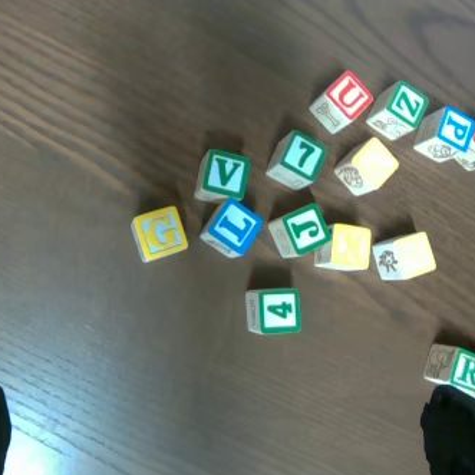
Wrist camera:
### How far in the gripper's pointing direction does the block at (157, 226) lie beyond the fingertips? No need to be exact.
About 21 centimetres

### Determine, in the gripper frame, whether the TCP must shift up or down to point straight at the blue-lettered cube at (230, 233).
Down

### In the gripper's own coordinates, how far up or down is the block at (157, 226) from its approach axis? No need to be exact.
5 centimetres down

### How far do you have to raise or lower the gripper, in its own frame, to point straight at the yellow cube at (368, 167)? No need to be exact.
3 centimetres down

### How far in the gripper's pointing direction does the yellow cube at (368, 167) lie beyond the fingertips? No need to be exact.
About 27 centimetres

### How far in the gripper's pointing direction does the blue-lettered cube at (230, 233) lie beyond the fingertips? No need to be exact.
About 22 centimetres

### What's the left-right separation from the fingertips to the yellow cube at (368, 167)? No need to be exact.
12 centimetres to the right

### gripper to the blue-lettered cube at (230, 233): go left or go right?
Right

